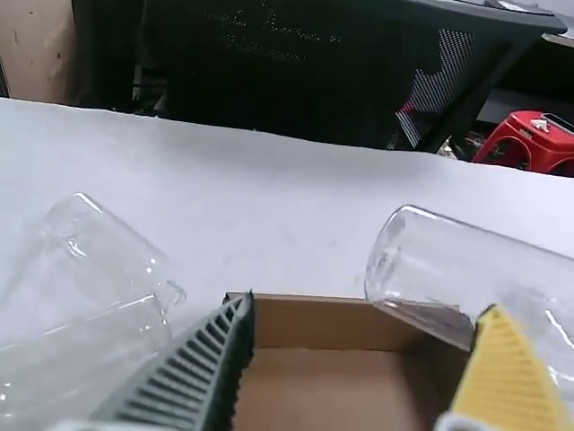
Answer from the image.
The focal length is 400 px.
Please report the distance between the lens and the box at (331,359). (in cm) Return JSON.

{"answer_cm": 26.9}

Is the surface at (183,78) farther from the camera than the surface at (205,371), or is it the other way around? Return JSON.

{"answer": "surface at (183,78)"}

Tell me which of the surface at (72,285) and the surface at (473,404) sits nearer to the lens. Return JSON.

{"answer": "surface at (473,404)"}

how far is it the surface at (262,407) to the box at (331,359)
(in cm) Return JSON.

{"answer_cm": 5.7}

